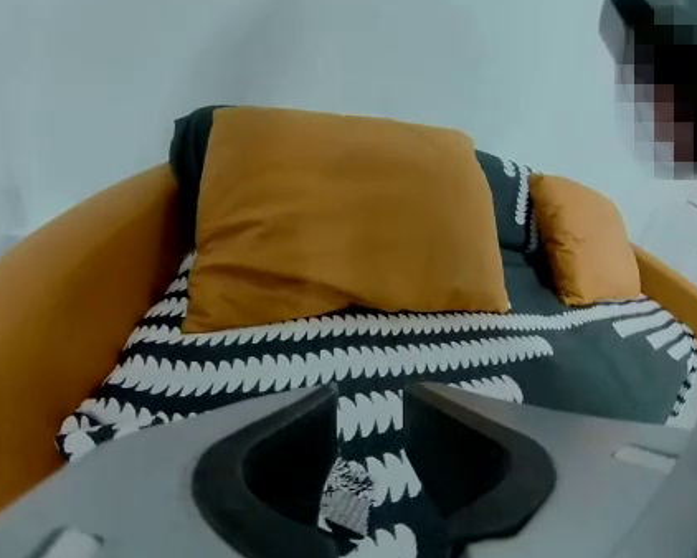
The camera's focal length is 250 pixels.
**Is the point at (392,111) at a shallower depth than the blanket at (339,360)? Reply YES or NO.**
NO.

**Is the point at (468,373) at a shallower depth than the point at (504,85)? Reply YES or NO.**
YES.

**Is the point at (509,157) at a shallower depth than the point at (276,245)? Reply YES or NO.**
NO.

